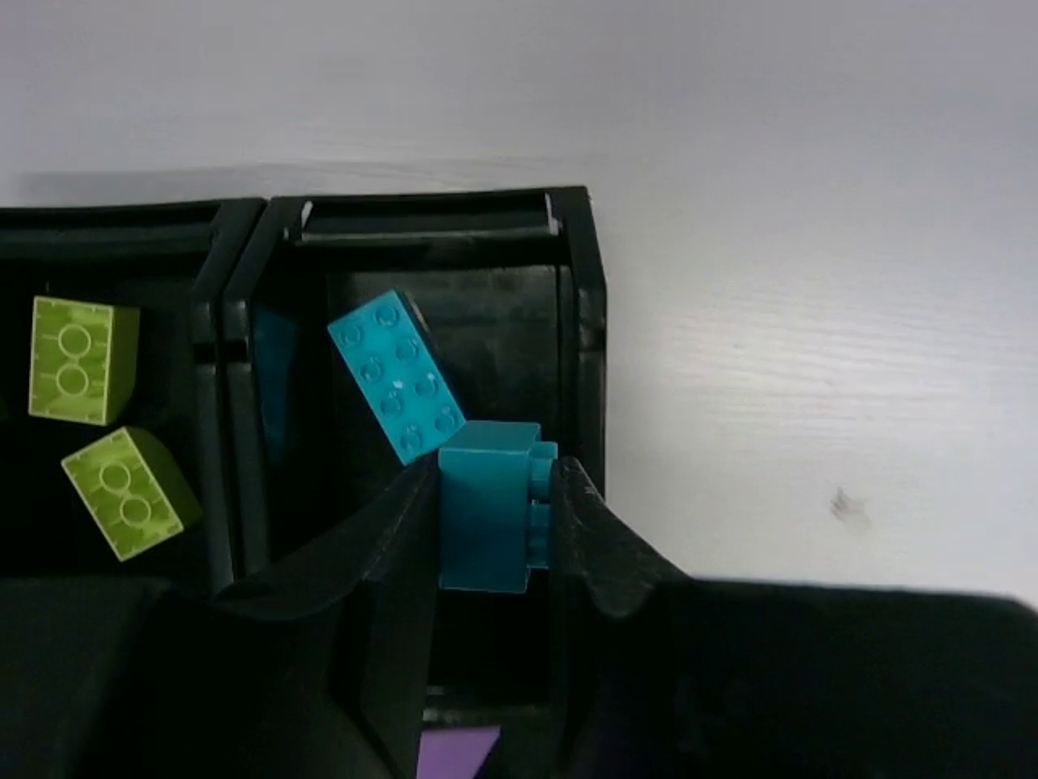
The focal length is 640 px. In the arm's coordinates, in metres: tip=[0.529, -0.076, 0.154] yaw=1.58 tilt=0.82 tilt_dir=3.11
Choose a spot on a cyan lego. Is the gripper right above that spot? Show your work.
Cyan lego: at (380, 340)
Where the gripper would land: (489, 471)
Offset right in the picture: about -0.043 m
Offset up in the picture: about 0.033 m
Picture right, in the arm's axes = (cos(yaw), sin(yaw)) = (cos(1.58), sin(1.58)) = (-0.009, 1.000)
Picture up, in the arm's axes = (-sin(yaw), cos(yaw)) = (-1.000, -0.009)
Move = offset right * picture right + offset up * picture up = -0.043 * (-0.009, 1.000) + 0.033 * (-1.000, -0.009) = (-0.033, -0.043) m
Target = tip + move = (0.529, -0.076) + (-0.033, -0.043) = (0.496, -0.119) m
Distance to move = sqrt((-0.033)^2 + (-0.043)^2) = 0.054 m
Lined up (within 0.02 m)? 0.054 >= 0.02, so no
